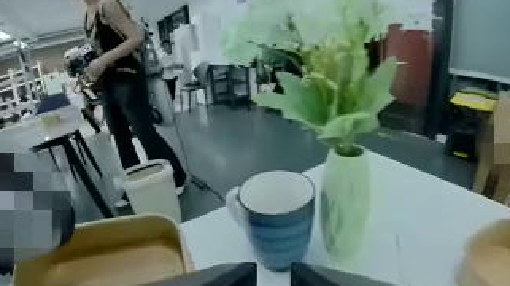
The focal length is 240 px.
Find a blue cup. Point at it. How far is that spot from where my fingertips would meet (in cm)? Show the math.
Where the fingertips would meet: pixel (262, 259), depth ≈ 10.7 cm
Blue cup: pixel (277, 213), depth ≈ 20.4 cm
Forward = object depth - fingertip depth = 20.4 - 10.7 = 9.7 cm
Right of the fingertips ≈ 0.7 cm
Down from the fingertips ≈ 0.5 cm
Distance = sqrt(forward^2 + right^2 + down^2) = sqrt(9.7^2 + 0.7^2 + 0.5^2) = 9.7 cm
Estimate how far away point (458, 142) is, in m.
1.82
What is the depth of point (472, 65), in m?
1.88
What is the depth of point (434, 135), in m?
2.31
